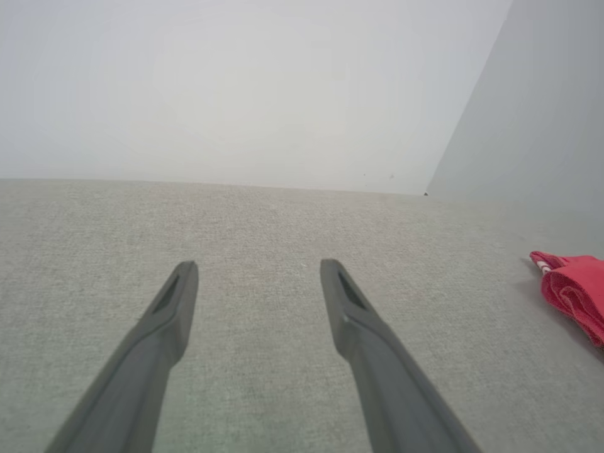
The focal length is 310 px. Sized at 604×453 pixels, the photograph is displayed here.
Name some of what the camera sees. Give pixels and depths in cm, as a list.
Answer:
- pale wall [176, 95]: 46.7 cm

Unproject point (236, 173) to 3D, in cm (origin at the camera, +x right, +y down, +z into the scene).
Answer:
(-12.4, -10.0, 57.3)

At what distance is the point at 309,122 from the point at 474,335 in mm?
440

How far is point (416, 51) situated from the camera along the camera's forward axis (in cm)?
54.7

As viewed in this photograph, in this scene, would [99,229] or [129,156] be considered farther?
[129,156]

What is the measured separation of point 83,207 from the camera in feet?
0.885

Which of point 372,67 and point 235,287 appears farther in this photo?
point 372,67

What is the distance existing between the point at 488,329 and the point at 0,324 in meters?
0.316

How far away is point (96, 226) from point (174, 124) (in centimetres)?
30.1

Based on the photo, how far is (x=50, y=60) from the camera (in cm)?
38.6

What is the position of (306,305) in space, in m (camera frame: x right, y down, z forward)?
(0.003, 0.054, 0.216)

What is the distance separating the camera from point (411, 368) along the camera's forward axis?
0.069 m

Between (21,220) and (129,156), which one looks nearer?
(21,220)

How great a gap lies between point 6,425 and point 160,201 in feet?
0.709

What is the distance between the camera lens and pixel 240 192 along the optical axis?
35.1 cm

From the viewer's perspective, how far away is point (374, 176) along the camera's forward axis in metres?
0.673

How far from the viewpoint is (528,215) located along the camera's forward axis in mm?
464

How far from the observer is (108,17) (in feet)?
1.253
